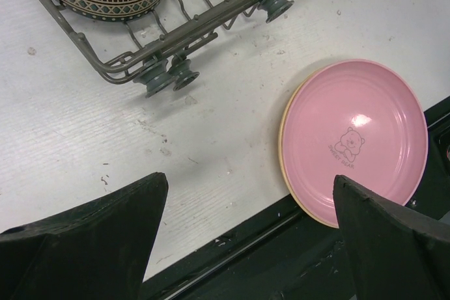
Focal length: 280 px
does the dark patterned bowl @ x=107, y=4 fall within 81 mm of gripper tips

no

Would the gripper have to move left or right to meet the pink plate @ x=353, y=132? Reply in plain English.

right

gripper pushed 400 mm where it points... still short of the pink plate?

no

